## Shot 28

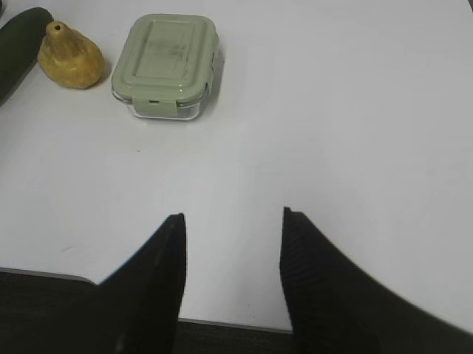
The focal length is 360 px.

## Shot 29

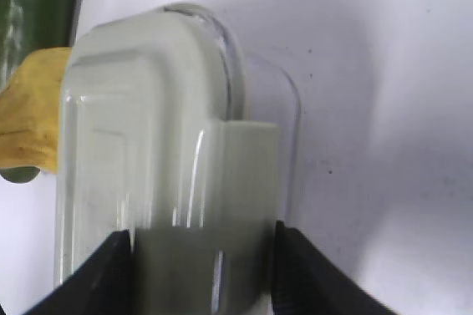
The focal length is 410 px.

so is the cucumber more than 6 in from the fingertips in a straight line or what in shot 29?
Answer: Yes
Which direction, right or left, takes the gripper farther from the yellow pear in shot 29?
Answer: Right
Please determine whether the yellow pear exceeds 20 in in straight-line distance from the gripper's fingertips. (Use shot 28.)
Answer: No
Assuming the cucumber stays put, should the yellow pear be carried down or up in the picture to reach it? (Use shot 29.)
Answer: Up
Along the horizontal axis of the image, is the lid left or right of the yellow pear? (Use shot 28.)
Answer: Right
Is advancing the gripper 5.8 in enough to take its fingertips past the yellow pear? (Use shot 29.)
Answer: Yes
